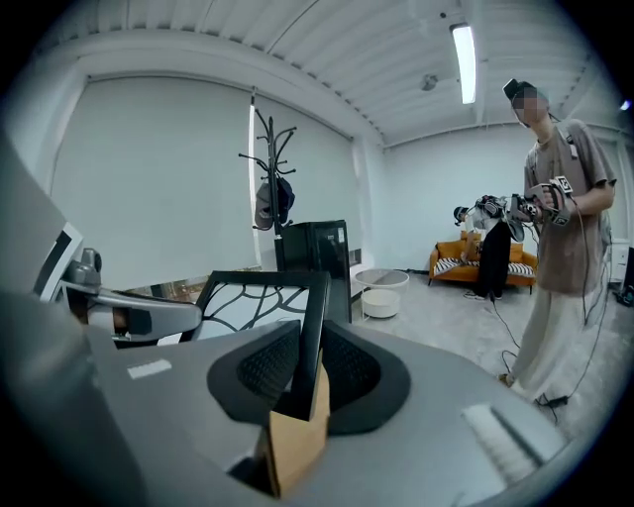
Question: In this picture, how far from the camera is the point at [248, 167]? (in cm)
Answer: 110.6 centimeters

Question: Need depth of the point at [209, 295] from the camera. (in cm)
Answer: 15.2 centimeters

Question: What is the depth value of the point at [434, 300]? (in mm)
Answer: 1480 millimeters

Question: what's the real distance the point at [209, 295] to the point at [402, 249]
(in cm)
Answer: 304.0 centimeters

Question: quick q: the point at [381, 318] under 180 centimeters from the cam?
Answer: yes

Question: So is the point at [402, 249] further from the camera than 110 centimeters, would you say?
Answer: yes

